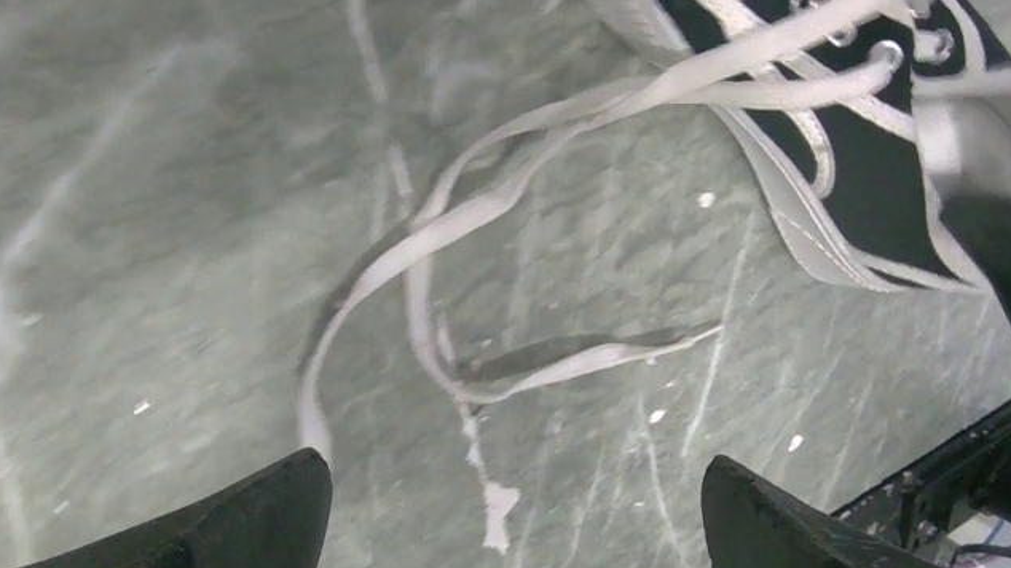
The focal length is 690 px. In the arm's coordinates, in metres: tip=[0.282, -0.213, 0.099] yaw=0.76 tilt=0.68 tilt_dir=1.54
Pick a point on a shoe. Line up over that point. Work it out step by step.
Shoe: at (798, 67)
Spot straight below the gripper: (378, 330)
Error right in the image ≈ 0.111 m
Error up in the image ≈ 0.079 m
Image right, in the arm's axes = (cos(yaw), sin(yaw)) = (cos(0.76), sin(0.76)) = (0.725, 0.689)
Image up, in the arm's axes = (-sin(yaw), cos(yaw)) = (-0.689, 0.725)
Move = error right × image right + error up × image up = 0.111 × (0.725, 0.689) + 0.079 × (-0.689, 0.725) = (0.026, 0.134) m
Goal = tip + move = (0.282, -0.213) + (0.026, 0.134) = (0.308, -0.079) m
Distance to move = √(0.026² + 0.134²) = 0.136 m
Already lined up (within 0.02 m)? 0.136 ≥ 0.02, so no
